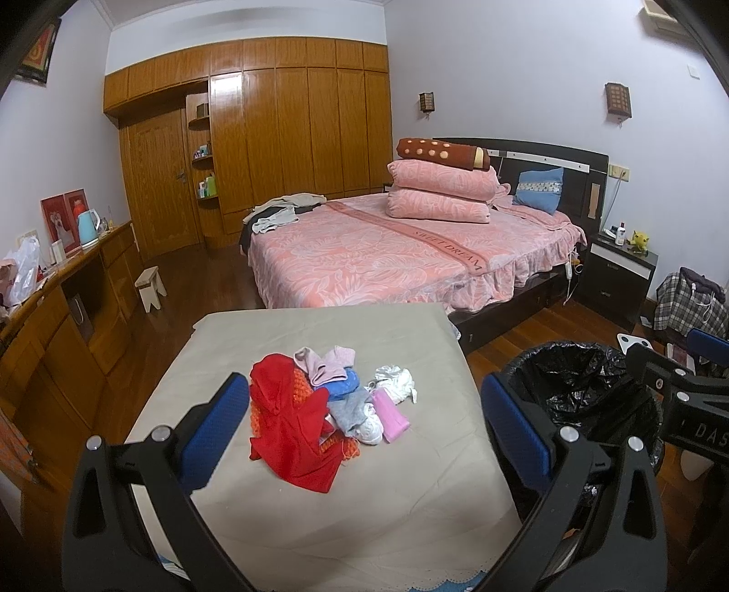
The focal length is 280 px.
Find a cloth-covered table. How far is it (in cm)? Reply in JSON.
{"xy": [364, 491], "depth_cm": 28.2}
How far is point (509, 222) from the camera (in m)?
1.509
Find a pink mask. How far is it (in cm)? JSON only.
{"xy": [390, 417], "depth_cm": 36.2}
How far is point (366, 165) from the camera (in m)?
3.494
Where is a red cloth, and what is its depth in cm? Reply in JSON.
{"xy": [292, 437], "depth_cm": 28.8}
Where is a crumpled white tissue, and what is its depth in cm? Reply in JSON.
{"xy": [396, 379], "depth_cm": 41.5}
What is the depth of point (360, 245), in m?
1.185
